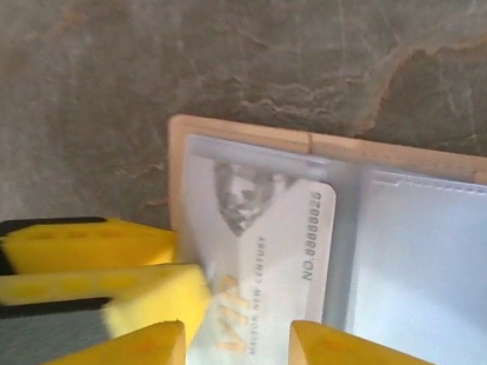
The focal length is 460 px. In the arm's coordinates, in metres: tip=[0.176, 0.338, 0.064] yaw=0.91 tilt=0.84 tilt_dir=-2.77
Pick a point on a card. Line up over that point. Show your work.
Card: at (268, 245)
Where the gripper would land: (342, 296)
Offset right in the image: about -0.023 m
Offset up in the image: about 0.010 m
Image right, in the arm's axes = (cos(yaw), sin(yaw)) = (cos(0.91), sin(0.91)) = (0.614, 0.790)
Image up, in the arm's axes = (-sin(yaw), cos(yaw)) = (-0.790, 0.614)
Move = offset right * image right + offset up * image up = -0.023 * (0.614, 0.790) + 0.010 * (-0.790, 0.614) = (-0.022, -0.012) m
Goal = tip + move = (0.176, 0.338) + (-0.022, -0.012) = (0.154, 0.326) m
Length of the move = sqrt((-0.022)^2 + (-0.012)^2) = 0.025 m
Lined up already (within 0.02 m)? 0.025 >= 0.02, so no
